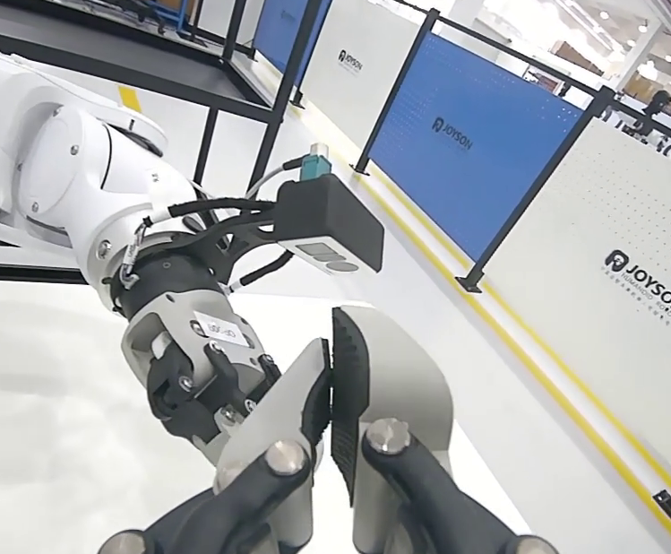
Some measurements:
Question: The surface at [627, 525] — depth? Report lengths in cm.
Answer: 145.8 centimetres

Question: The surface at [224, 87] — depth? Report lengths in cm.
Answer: 78.6 centimetres

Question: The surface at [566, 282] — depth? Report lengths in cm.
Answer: 157.4 centimetres

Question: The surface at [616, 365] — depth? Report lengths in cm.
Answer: 144.7 centimetres

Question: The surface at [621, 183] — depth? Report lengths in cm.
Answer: 145.9 centimetres

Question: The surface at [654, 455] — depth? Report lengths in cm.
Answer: 137.9 centimetres

